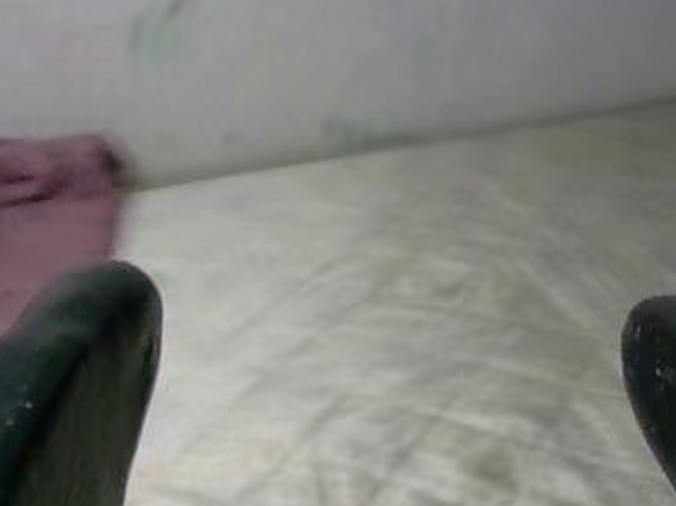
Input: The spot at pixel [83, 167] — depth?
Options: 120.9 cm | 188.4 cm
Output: 120.9 cm
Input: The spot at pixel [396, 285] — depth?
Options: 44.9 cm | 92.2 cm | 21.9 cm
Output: 92.2 cm
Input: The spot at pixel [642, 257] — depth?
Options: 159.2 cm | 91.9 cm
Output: 91.9 cm
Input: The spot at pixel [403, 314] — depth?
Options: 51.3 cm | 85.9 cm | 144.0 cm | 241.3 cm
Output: 85.9 cm
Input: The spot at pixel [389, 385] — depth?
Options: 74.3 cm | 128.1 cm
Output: 74.3 cm
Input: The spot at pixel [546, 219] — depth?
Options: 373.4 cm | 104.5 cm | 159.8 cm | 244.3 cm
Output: 104.5 cm
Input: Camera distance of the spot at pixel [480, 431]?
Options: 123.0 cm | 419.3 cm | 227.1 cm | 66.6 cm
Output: 66.6 cm
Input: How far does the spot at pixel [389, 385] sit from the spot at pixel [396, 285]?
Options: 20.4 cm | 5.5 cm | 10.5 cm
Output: 20.4 cm
